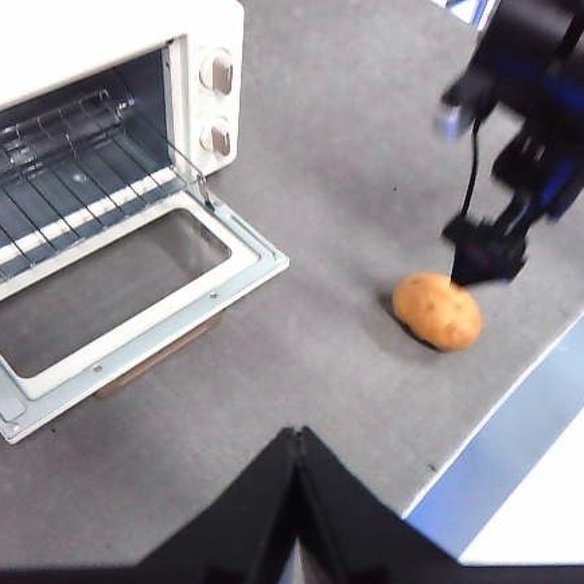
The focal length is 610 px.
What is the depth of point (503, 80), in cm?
38.1
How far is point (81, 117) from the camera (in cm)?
66.5
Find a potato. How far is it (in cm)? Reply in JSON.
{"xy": [436, 308], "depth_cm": 58.5}
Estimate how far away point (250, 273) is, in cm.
57.6
